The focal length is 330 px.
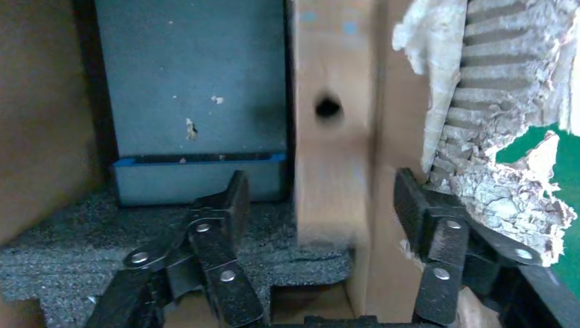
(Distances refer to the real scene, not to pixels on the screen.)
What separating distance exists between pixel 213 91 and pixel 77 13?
5.66 inches

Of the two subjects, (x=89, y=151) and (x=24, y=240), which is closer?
(x=24, y=240)

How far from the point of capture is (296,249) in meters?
0.23

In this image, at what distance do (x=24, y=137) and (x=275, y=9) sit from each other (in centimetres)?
21.4

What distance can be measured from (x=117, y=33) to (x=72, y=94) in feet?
0.24

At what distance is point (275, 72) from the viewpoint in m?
0.28

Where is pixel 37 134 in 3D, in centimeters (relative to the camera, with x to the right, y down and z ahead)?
(-19.5, -2.3, 25.8)

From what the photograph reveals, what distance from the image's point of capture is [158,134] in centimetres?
29.2

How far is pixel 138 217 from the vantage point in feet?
0.88

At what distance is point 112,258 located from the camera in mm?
223

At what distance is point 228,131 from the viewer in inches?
11.63

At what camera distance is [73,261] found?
22.3 cm

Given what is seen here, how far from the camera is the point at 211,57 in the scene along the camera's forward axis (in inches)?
10.85

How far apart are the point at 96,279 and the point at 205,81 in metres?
0.17

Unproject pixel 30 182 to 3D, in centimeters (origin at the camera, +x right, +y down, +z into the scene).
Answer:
(-19.5, 1.4, 25.0)
